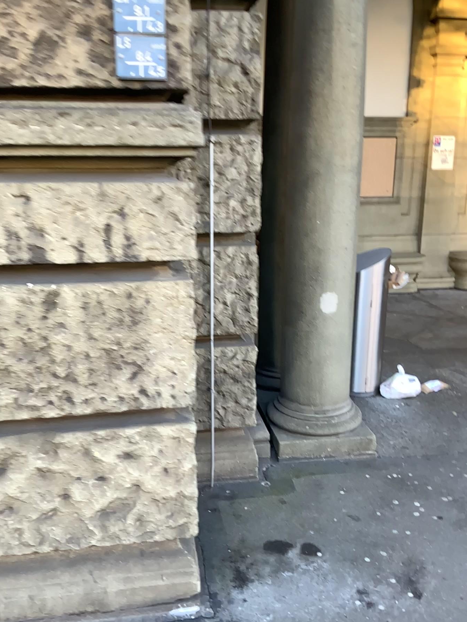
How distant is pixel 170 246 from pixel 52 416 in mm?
687

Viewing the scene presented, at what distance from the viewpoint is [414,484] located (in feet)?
9.51

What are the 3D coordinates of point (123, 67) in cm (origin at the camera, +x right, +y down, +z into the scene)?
(-32, -71, 160)

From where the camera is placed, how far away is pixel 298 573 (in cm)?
224

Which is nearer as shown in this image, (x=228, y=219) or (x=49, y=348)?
(x=49, y=348)

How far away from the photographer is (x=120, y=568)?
2027 millimetres

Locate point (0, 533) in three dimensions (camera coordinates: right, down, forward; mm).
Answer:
(-798, 763, 1891)

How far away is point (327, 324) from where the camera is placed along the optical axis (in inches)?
122

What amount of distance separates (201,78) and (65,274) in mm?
748

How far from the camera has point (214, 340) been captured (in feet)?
9.00

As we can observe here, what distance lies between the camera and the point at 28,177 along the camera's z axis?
1.67 metres

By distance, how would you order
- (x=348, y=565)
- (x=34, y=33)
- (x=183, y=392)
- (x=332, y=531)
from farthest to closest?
(x=332, y=531) → (x=348, y=565) → (x=183, y=392) → (x=34, y=33)

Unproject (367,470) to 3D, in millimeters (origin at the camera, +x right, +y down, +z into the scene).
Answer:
(725, 870, 3028)

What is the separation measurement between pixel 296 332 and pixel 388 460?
0.89 metres

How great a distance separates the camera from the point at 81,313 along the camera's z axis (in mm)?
1762

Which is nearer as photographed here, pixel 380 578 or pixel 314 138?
pixel 380 578

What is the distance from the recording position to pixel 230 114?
97.8 inches

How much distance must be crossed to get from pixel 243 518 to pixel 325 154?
6.08 feet

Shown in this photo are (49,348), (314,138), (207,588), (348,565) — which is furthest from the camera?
(314,138)

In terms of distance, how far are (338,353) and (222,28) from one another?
177 centimetres

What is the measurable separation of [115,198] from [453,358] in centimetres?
392

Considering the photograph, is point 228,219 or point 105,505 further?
point 228,219

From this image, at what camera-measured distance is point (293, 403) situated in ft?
10.9
